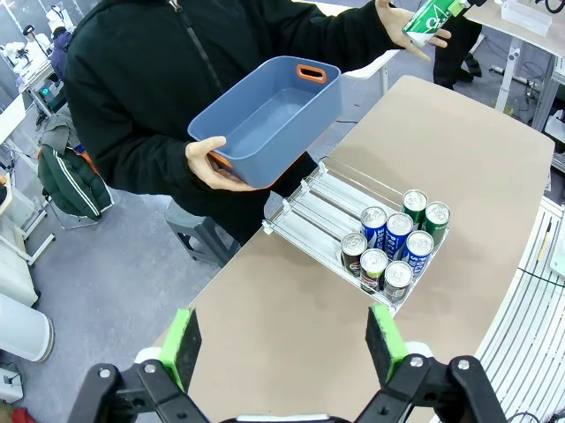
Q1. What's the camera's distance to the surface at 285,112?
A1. 66.9 centimeters

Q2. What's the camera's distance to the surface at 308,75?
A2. 64.9 centimeters

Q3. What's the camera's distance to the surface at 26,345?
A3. 146.6 centimeters

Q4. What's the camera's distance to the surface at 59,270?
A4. 203.8 centimeters

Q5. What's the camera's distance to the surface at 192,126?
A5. 58.1 centimeters

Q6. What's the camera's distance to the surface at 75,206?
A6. 190.1 centimeters

